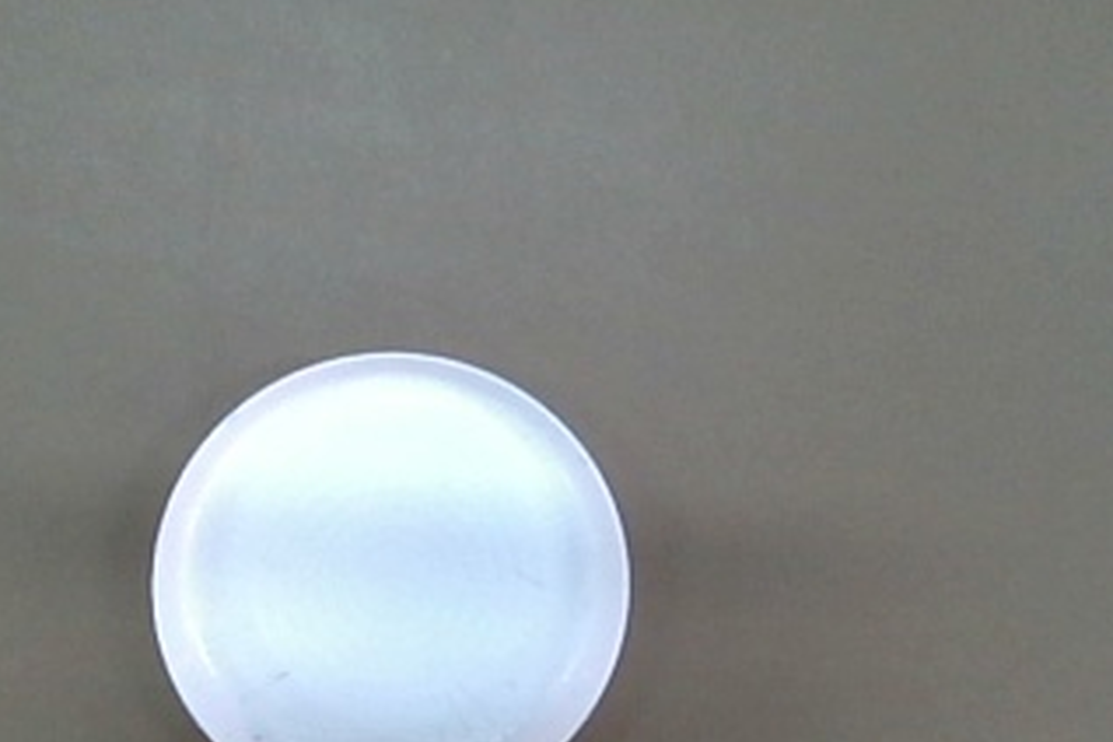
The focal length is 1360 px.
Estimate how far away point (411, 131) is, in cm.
51.8
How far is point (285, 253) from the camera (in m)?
0.523
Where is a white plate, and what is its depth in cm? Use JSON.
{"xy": [390, 551], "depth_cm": 54.0}
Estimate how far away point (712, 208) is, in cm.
52.7
